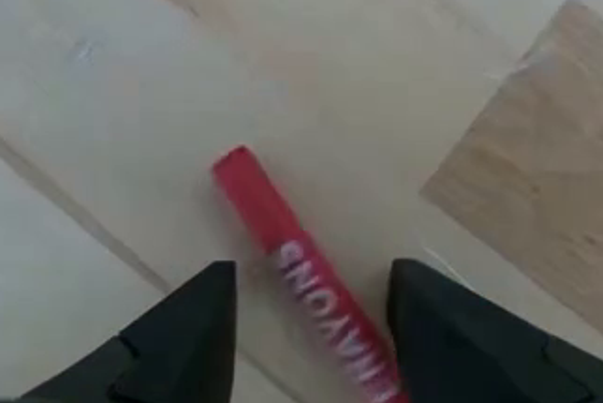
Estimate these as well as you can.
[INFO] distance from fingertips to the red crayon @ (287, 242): 13 mm
